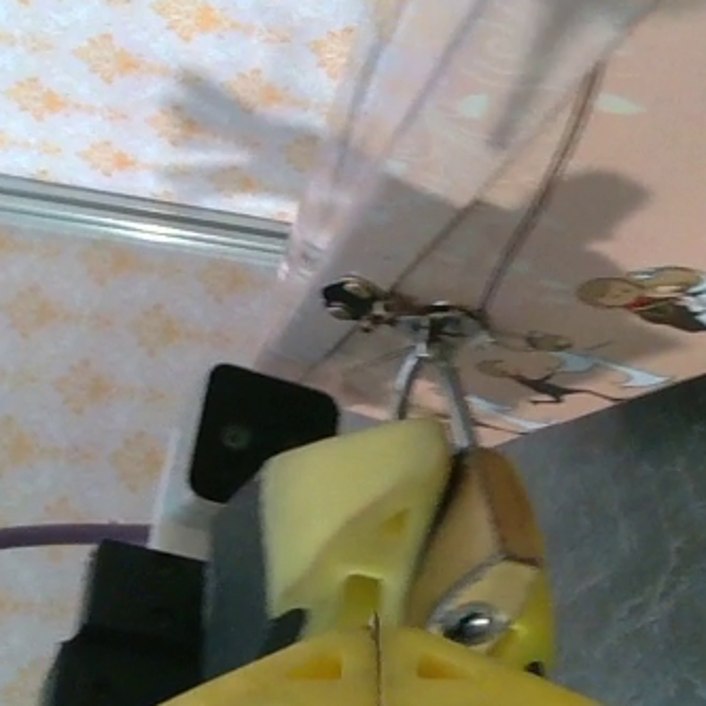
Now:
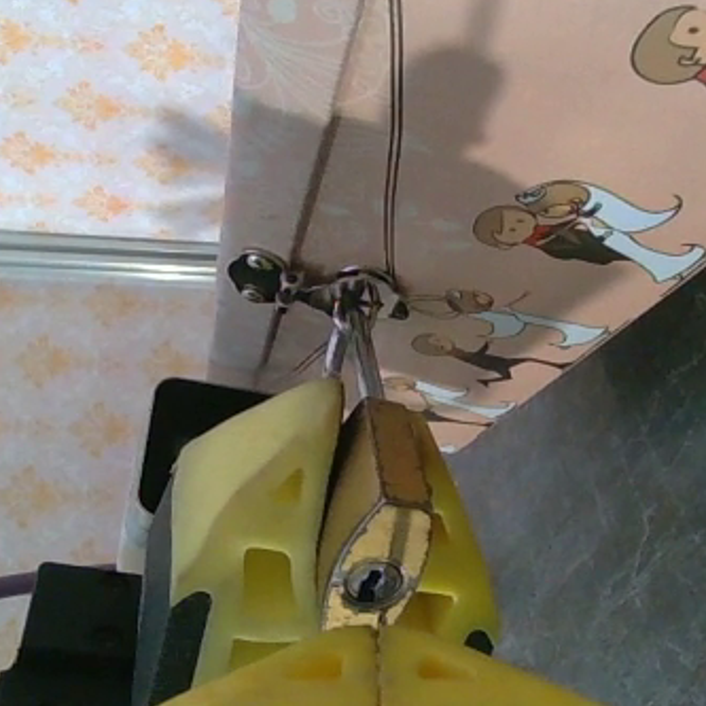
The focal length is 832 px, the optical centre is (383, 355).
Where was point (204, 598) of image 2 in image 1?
[300, 613]
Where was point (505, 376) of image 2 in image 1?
[557, 400]
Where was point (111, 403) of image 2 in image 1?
[97, 361]
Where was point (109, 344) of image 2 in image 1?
[100, 301]
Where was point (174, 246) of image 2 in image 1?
[177, 210]
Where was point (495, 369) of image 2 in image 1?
[549, 394]
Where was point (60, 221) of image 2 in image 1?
[62, 171]
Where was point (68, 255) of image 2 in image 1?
[68, 206]
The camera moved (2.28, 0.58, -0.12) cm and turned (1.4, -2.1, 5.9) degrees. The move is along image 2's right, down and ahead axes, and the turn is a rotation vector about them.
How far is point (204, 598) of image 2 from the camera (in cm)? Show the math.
Same point in image 1: (300, 613)
Lens distortion: small
Corrected for the turn = (300, 613) rotated by (-1.4, 2.1, -5.9) degrees = (358, 640)
Disparity in x = 358 - 204 = 154 px
Pixels from centre = 358 - 383 = -25 px
Depth = (focal length * move right - pixels from centre * move ahead) / disparity = (832 * 2.28 - (-25) * (-0.12)) / 154 = (1896.96 - 3) / 154 = 1893.96 / 154 = 12.3 cm
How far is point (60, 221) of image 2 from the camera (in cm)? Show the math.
Same point in image 1: (62, 171)
Lens distortion: small
Corrected for the turn = (62, 171) rotated by (-1.4, 2.1, -5.9) degrees = (82, 226)
Disparity in x = 82 - 60 = 22 px
Pixels from centre = 82 - 383 = -301 px
Depth = (focal length * move right - pixels from centre * move ahead) / disparity = (832 * 2.28 - (-301) * (-0.12)) / 22 = (1896.96 - 36.12) / 22 = 1860.84 / 22 = 84.6 cm
